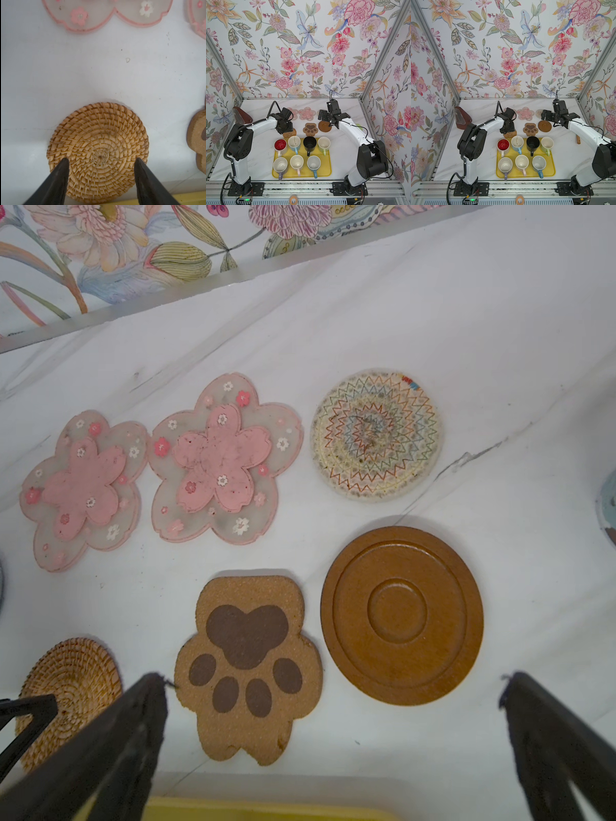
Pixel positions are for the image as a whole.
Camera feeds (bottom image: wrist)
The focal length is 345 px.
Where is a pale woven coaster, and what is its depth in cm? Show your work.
Position in the image: (378, 435)
Opposite edges: (318, 467), (432, 403)
Size in pixels = sqrt((432 - 318)^2 + (467 - 403)^2) = 131 px
Real size ≈ 10.1 cm
Distance from the camera = focal length * real size / size in pixels = 345 * 10.1 / 131 = 26.6 cm
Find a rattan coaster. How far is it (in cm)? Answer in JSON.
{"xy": [70, 684], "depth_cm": 29.0}
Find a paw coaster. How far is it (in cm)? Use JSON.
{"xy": [249, 664], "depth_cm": 25.5}
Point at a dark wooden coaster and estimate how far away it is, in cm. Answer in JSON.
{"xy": [401, 616], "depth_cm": 23.7}
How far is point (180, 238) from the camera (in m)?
0.366
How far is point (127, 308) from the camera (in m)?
0.415
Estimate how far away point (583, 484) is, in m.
0.234
